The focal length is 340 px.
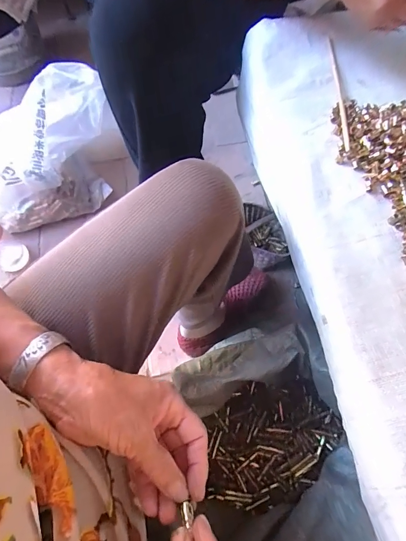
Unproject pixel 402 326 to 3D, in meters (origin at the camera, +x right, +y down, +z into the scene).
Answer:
(0.185, 0.052, 0.311)

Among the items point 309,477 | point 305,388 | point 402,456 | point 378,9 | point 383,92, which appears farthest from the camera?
point 305,388

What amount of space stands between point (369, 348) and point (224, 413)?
0.314 metres

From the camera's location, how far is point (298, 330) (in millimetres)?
460

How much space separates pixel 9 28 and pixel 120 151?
42.1 centimetres

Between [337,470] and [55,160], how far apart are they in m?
0.842

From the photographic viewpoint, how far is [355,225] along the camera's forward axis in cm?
35.3

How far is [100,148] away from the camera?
88.5 centimetres

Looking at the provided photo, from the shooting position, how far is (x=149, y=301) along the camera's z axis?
0.353 m

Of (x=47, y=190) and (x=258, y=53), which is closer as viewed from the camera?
(x=258, y=53)

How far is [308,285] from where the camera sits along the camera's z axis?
0.353 metres

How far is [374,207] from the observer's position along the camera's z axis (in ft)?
1.187

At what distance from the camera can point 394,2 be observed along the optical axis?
0.368 m

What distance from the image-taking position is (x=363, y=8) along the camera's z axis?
40.2 centimetres

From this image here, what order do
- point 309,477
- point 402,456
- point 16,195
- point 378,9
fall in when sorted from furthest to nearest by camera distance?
point 16,195 > point 309,477 > point 378,9 > point 402,456

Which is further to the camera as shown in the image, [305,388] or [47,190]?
[47,190]

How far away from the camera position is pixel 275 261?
2.416ft

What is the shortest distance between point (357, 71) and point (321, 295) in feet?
1.049

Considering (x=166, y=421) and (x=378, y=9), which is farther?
(x=378, y=9)

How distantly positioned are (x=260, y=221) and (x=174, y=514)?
51.6cm

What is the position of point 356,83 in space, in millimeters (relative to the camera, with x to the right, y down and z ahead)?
(200, -243, 435)

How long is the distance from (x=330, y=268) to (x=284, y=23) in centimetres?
37.9

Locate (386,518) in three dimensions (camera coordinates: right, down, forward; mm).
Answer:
(145, 196, 265)
